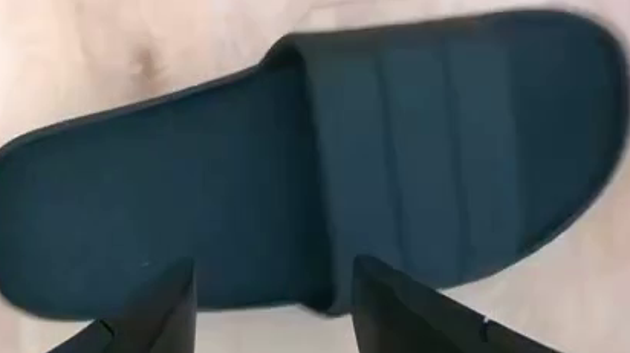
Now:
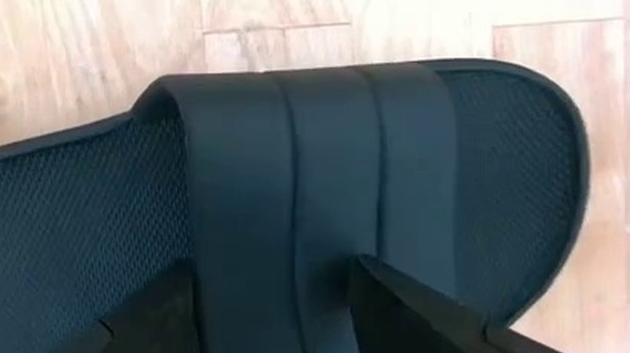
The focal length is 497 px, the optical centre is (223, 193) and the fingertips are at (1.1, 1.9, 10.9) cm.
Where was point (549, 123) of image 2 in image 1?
[596, 56]
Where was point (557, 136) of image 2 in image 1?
[604, 67]
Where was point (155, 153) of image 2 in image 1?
[280, 92]
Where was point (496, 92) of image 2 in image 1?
[548, 36]
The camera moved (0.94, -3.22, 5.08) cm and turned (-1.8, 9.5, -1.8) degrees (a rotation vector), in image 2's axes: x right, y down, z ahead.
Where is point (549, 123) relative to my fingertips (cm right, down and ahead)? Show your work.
Same point in image 1: (596, 56)
Lens distortion: small
Corrected for the turn = (596, 56) rotated by (1.8, -9.5, 1.8) degrees = (487, 63)
Disparity in x = 487 - 549 = -62 px
Pixels from centre = 487 - 223 = 264 px
Depth = (focal length * move right - pixels from centre * move ahead) / disparity = (497 * 0.94 - 264 * 5.08) / (-62) = (467.18 - 1341.12) / (-62) = -873.94 / (-62) = 14.1 cm
Right of the camera ≈ 9.4 cm
Down from the camera ≈ -2.0 cm
From the fingertips = (right, down, depth) - fingertips = (9.4, -2.0, 14.1) - (1.1, 1.9, 10.9) = (8.3, -3.9, 3.2) cm
If I closed now, would that point be between the fingertips? no
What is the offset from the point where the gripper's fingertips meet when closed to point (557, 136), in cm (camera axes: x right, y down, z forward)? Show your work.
Same point in image 1: (604, 67)
Lens distortion: small
Corrected for the turn = (604, 67) rotated by (1.8, -9.5, 1.8) degrees = (493, 74)
Disparity in x = 493 - 557 = -64 px
Pixels from centre = 493 - 223 = 270 px
Depth = (focal length * move right - pixels from centre * move ahead) / disparity = (497 * 0.94 - 270 * 5.08) / (-64) = (467.18 - 1371.6) / (-64) = -904.42 / (-64) = 14.1 cm
Right of the camera = (x - centre x) * depth / focal length = (557 - 223) * 14.1 / 497 = 9.5 cm
Down from the camera = (y - centre y) * depth / focal length = (136 - 193) * 14.1 / 497 = -1.6 cm
From the fingertips = (right, down, depth) - fingertips = (9.5, -1.6, 14.1) - (1.1, 1.9, 10.9) = (8.4, -3.5, 3.2) cm
If I closed now, would that point be between the fingertips? no
